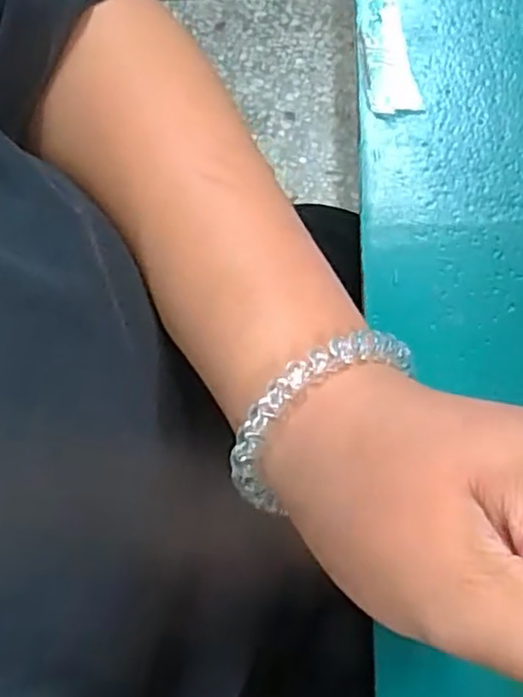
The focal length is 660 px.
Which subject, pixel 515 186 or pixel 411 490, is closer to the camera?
pixel 411 490

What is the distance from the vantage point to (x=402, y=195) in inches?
11.23

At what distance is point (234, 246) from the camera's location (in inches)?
8.19

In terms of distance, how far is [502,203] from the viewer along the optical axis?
0.910 feet

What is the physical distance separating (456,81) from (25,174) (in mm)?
204

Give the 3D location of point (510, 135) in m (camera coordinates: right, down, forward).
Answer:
(0.116, -0.099, 0.284)

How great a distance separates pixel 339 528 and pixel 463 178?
18.8cm

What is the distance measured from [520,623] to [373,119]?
229 mm

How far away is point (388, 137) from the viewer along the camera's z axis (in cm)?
29.2

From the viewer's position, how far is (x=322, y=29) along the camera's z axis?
1.13 m

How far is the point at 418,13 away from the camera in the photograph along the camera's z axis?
30.2 centimetres

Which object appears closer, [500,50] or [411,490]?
[411,490]

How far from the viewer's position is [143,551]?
21.8cm

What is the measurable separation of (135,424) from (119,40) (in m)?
0.14

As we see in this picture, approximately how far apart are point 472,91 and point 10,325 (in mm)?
229

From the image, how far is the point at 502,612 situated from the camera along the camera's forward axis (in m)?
0.13

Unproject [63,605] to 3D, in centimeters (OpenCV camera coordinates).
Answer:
(-4.9, 6.5, 19.6)

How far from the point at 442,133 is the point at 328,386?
0.555 feet

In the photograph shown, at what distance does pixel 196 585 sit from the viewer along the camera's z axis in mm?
261

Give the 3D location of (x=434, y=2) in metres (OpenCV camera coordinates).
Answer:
(0.086, -0.173, 0.301)
